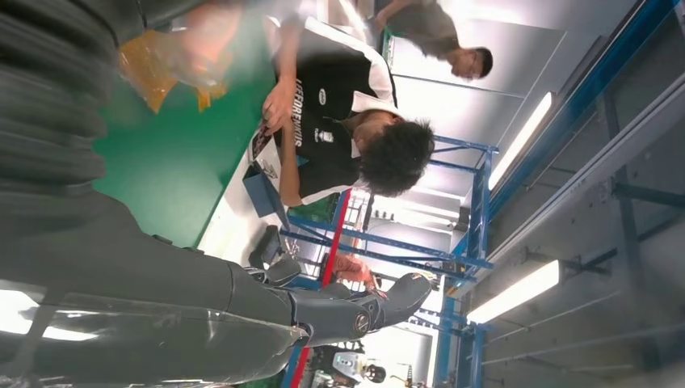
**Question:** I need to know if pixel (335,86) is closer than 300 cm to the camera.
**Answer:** yes

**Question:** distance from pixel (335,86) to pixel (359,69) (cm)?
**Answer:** 11.0 cm

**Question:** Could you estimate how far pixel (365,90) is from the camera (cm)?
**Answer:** 132.6 cm

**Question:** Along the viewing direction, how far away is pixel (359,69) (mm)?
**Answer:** 1312 mm

